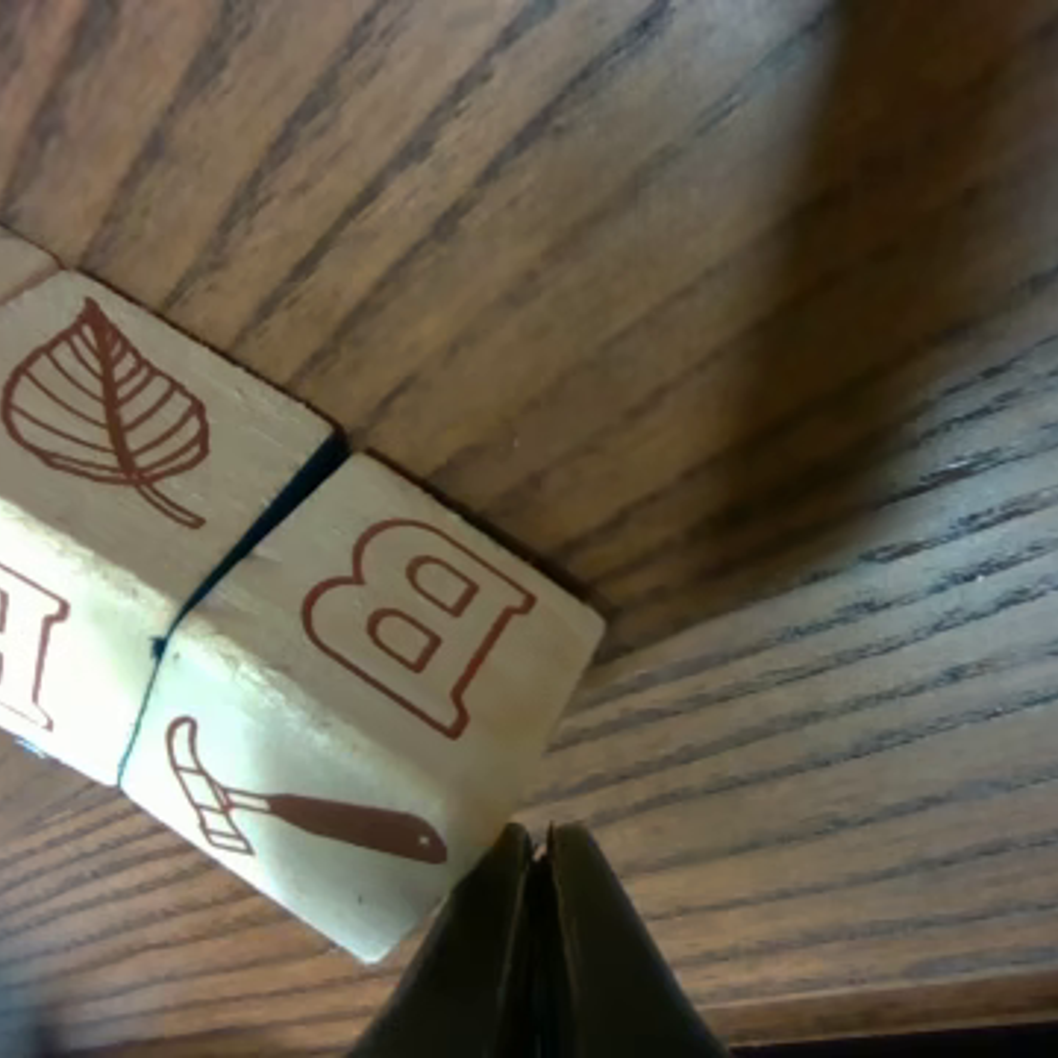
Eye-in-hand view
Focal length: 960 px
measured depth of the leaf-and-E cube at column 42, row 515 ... 7.9 centimetres.
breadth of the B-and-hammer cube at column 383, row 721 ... 3.2 centimetres.
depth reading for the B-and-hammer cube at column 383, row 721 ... 8.0 centimetres.
